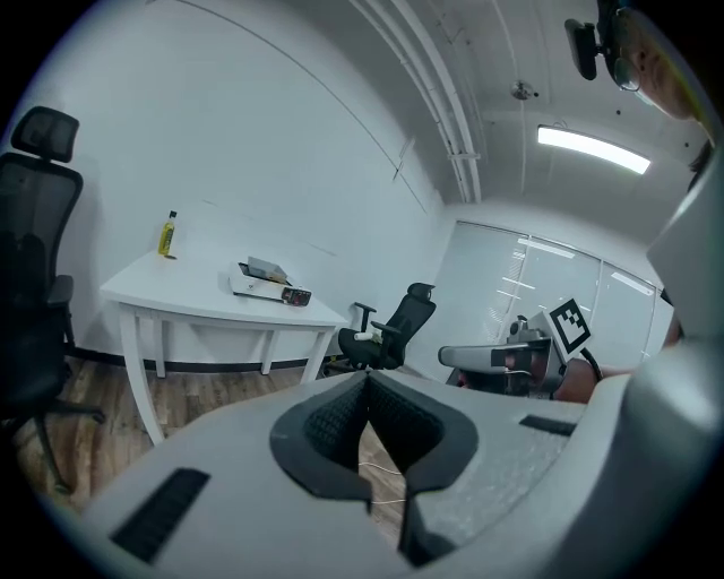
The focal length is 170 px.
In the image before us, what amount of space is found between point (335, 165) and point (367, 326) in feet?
4.931

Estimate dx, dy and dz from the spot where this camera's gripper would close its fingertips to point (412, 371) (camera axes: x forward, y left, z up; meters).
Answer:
(2.272, -0.717, -1.203)

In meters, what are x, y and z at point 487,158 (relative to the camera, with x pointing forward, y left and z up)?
(1.759, -1.738, 1.843)

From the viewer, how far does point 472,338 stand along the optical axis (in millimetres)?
2016

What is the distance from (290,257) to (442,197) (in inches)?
100.28

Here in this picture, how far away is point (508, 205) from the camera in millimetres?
1898

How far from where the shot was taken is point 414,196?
190.7 centimetres

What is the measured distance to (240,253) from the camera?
889mm

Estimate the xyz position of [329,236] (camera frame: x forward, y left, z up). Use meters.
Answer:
(1.297, 0.272, 0.407)

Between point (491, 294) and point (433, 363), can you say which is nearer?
point (491, 294)

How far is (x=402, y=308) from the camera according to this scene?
1738 mm

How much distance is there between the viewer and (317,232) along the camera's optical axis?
3.974 feet

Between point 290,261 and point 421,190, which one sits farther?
point 421,190

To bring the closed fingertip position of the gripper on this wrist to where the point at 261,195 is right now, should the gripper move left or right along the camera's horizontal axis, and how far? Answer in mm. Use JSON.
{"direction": "left", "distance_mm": 623}

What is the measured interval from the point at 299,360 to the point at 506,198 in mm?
3399

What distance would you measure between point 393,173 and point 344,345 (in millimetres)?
1718

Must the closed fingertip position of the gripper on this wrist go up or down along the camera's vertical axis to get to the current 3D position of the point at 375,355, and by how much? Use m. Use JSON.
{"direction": "down", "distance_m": 0.489}

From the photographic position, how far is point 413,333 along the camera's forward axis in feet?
4.544

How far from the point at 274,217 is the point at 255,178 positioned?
0.268 meters

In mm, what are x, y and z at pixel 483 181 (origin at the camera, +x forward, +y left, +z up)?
(2130, -1899, 1710)

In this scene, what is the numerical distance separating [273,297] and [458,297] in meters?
2.314

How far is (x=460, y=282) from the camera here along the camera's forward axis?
223.5cm

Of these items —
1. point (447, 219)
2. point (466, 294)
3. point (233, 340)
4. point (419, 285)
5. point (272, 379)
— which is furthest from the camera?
point (447, 219)

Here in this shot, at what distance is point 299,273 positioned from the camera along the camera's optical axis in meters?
1.212

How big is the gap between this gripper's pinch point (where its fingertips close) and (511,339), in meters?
0.209

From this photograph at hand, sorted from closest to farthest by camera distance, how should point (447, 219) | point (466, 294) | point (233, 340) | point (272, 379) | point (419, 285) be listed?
point (233, 340)
point (272, 379)
point (419, 285)
point (466, 294)
point (447, 219)

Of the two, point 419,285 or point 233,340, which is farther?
point 419,285
